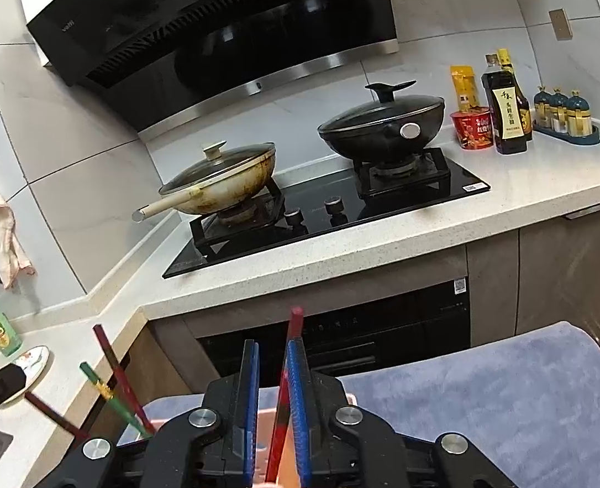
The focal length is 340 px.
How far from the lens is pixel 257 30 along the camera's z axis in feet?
2.664

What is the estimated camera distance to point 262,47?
85.8 centimetres

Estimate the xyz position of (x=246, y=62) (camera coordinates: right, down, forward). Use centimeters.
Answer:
(-14.4, -53.0, 89.2)

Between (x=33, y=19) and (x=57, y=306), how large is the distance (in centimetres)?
78.1

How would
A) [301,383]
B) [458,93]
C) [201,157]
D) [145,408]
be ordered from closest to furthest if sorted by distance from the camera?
1. [301,383]
2. [145,408]
3. [458,93]
4. [201,157]

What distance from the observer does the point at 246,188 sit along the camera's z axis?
77.7cm

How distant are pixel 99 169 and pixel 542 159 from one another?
3.874 feet

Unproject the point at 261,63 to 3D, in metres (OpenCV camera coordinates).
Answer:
(-0.103, -0.529, 0.900)

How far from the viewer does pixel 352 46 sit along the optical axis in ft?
2.884

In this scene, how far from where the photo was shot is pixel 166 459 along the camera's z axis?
58 mm

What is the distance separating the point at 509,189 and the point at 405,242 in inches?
10.67

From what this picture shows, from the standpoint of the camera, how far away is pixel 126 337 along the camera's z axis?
0.606 meters

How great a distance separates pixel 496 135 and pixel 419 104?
0.983 ft

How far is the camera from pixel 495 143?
875 millimetres

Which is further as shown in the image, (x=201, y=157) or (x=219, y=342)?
(x=201, y=157)

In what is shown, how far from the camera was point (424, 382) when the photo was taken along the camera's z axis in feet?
1.187

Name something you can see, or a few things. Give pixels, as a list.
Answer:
- red chopstick (279, 425)

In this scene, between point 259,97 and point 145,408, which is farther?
point 259,97
